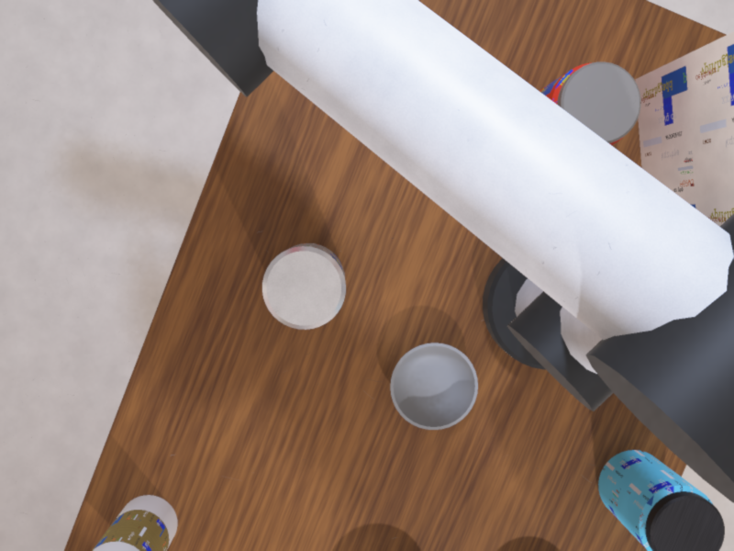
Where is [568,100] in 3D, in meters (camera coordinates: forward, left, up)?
(0.650, -0.173, 0.150)

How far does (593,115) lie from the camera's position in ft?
2.14

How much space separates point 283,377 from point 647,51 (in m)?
0.50

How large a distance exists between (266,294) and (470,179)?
0.34 m

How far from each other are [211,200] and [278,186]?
69 millimetres

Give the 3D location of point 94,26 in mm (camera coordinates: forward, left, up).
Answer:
(1522, 546, 500)

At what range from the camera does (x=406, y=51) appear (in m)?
0.36

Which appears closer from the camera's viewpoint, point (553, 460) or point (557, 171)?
point (557, 171)

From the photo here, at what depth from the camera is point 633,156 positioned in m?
0.78

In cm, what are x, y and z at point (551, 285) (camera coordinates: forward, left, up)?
(36.0, -8.8, -0.5)

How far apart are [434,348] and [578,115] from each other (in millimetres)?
269

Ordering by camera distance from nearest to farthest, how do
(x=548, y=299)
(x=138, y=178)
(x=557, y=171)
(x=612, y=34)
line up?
(x=557, y=171) → (x=548, y=299) → (x=612, y=34) → (x=138, y=178)

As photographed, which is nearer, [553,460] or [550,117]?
[550,117]

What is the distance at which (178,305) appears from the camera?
2.540 feet

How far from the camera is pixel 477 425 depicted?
2.607 ft

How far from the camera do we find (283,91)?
2.504 feet

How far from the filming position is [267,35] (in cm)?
38.9

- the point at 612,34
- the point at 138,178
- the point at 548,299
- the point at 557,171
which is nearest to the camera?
the point at 557,171

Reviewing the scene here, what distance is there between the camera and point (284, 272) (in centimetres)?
66.6

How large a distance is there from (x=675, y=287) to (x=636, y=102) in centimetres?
37.2

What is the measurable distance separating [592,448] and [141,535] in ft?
1.51

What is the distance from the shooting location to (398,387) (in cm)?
77.6
